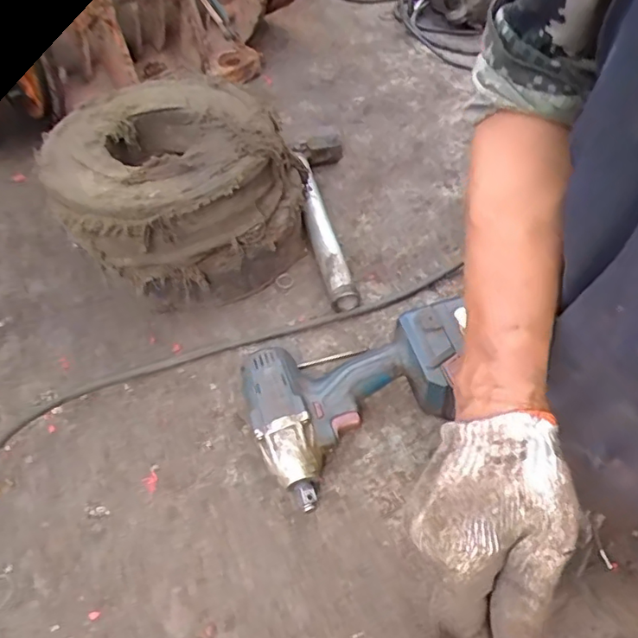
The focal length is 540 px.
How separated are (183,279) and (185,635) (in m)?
0.324

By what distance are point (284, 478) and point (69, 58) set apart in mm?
809

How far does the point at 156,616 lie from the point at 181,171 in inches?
15.98

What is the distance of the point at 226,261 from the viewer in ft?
1.912

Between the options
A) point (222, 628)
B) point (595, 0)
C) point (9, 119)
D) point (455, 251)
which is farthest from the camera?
point (9, 119)

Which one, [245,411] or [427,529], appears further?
[245,411]

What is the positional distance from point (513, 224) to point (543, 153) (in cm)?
4.6

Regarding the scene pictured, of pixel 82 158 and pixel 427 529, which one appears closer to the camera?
pixel 427 529

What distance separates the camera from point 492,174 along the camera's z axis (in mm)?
351

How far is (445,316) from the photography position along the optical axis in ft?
1.663

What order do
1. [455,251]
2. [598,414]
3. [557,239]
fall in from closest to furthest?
[557,239] < [598,414] < [455,251]

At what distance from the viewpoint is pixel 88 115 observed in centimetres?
62.8

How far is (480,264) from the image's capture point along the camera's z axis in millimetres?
355

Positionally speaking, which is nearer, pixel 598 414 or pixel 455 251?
pixel 598 414

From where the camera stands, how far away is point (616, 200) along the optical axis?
250mm

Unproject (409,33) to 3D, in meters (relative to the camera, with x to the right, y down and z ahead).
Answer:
(0.163, -0.515, 0.975)

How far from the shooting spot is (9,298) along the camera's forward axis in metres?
0.653

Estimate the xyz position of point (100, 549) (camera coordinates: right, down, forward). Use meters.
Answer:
(-0.187, 0.197, 0.463)

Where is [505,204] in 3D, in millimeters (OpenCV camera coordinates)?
(119, -73, 346)

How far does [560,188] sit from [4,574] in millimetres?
521

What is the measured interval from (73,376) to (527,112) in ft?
1.632

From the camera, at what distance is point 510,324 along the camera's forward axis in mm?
333

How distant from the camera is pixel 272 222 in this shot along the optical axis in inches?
23.45
